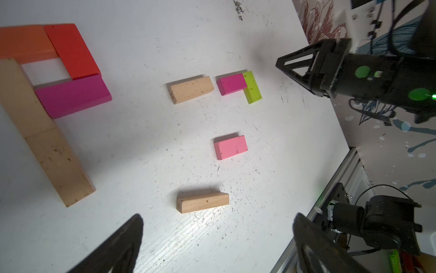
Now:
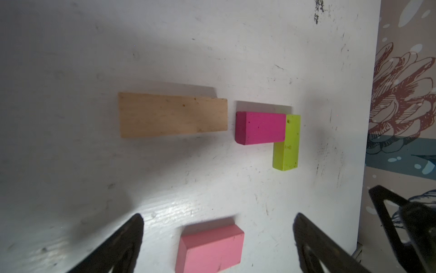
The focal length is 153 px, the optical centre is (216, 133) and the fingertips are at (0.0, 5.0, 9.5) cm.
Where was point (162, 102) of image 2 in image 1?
[184, 84]
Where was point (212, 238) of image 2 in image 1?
[228, 139]
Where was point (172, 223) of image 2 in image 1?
[208, 137]
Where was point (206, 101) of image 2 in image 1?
[200, 79]
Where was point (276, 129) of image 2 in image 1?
[239, 81]
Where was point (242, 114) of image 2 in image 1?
[219, 80]
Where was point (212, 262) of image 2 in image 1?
[232, 148]
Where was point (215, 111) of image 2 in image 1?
[206, 82]
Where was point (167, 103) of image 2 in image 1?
[186, 84]
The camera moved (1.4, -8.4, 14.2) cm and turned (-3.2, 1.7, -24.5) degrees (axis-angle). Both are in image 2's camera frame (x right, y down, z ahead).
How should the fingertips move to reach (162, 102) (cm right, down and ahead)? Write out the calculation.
Match in image 1: (184, 84)
Lens distortion: small
Corrected for the turn = (184, 84) rotated by (3.2, -1.7, 24.5) degrees = (204, 64)
Shift in x = 204 - 162 = 42 px
Pixels from centre = 204 - 216 = -12 px
Depth = (focal length · move right - pixels from centre · move ahead) / shift = (153 · 1.4 - (-12) · 14.2) / 42 = (214.2 - (-170.4)) / 42 = 384.6 / 42 = 9.2 cm
Right of the camera = (x - centre x) · depth / focal length = (162 - 216) · 9.2 / 153 = -3.2 cm
Down from the camera = (y - centre y) · depth / focal length = (102 - 133) · 9.2 / 153 = -1.9 cm
From the fingertips = (right, down, depth) - fingertips = (-3.2, -1.9, 9.2) - (0.0, 5.0, 9.5) = (-3.2, -6.9, -0.3) cm
Between the fingers? no
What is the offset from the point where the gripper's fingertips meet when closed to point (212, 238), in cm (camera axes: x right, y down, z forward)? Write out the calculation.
Match in image 1: (228, 139)
Lens distortion: small
Corrected for the turn = (228, 139) rotated by (3.2, -1.7, 24.5) degrees = (222, 134)
Shift in y = 134 - 238 = -104 px
Pixels from centre = 134 - 133 = 1 px
Depth = (focal length · move down - pixels from centre · move ahead) / shift = (153 · (-8.4) - 1 · 14.2) / (-104) = (-1285.2 - 14.2) / (-104) = -1299.4 / (-104) = 12.5 cm
Right of the camera ≈ -0.3 cm
Down from the camera ≈ 8.0 cm
From the fingertips = (right, down, depth) - fingertips = (-0.3, 8.0, 12.5) - (0.0, 5.0, 9.5) = (-0.3, 3.0, 3.0) cm
Between the fingers? no
